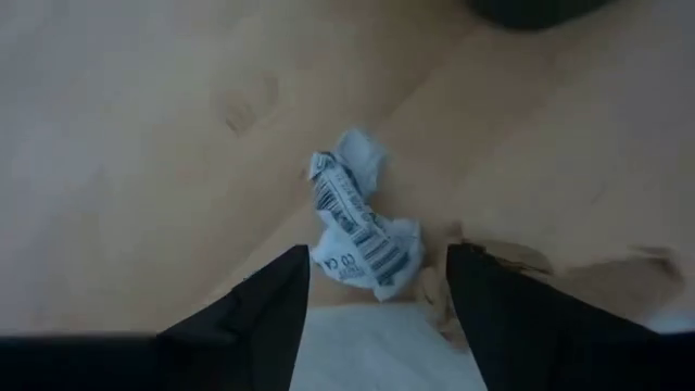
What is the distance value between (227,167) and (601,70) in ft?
0.553

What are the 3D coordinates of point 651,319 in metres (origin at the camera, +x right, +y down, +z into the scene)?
(0.115, 0.046, 0.133)

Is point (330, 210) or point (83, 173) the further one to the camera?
point (83, 173)

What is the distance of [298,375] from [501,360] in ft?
0.335

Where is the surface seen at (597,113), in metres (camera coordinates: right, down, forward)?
(0.104, -0.036, 0.145)

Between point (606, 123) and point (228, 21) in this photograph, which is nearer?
point (606, 123)

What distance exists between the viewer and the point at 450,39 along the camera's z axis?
0.510 feet

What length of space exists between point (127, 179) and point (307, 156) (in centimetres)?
9.0

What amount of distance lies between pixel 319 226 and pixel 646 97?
0.481ft

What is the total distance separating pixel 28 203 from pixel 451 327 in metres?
0.211

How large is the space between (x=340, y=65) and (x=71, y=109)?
0.139m

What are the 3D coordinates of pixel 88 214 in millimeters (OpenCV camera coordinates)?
(-128, 8, 170)

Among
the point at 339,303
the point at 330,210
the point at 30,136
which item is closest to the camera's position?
the point at 330,210

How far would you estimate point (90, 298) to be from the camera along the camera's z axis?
6.54 inches

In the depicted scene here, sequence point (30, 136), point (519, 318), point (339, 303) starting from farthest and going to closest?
point (30, 136) > point (339, 303) > point (519, 318)

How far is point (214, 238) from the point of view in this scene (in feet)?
0.529

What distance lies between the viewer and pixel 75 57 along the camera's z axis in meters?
0.178

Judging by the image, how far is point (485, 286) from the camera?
82mm

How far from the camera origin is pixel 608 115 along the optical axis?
145 mm

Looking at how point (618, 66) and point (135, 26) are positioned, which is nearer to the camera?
point (618, 66)

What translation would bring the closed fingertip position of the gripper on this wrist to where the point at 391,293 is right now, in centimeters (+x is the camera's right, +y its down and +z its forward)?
(0.6, 1.7, 2.4)

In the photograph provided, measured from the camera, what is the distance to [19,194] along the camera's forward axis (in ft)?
0.577

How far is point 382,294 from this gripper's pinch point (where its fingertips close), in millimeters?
29

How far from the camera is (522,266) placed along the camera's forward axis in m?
0.141

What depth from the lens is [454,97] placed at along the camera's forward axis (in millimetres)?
153

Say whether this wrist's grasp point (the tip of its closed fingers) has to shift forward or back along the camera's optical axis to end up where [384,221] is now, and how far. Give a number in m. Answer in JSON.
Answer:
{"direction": "forward", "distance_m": 0.025}

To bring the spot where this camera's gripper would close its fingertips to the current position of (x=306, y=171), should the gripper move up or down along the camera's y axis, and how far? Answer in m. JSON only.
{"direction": "up", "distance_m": 0.031}
